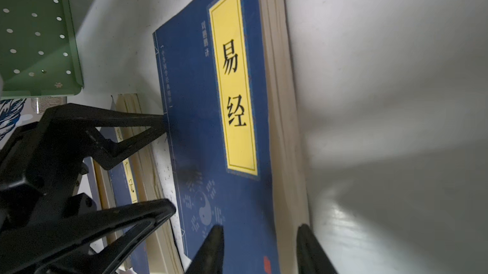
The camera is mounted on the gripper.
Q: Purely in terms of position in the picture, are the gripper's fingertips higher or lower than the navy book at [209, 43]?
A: lower
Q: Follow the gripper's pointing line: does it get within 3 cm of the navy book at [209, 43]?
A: no
